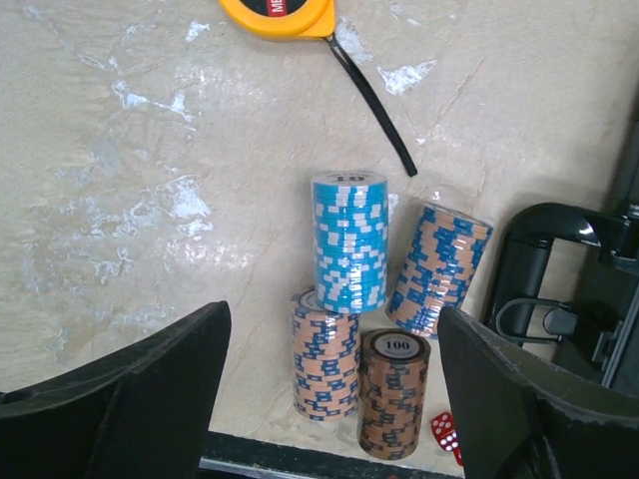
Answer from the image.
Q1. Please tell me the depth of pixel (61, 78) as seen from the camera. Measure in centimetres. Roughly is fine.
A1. About 23 centimetres

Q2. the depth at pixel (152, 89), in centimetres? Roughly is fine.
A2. About 23 centimetres

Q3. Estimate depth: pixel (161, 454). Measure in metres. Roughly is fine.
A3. About 0.10 metres

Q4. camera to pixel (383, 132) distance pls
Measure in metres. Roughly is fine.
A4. About 0.24 metres

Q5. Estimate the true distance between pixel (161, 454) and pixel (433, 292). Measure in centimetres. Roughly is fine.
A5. About 16 centimetres

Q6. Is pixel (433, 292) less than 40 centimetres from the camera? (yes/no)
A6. Yes

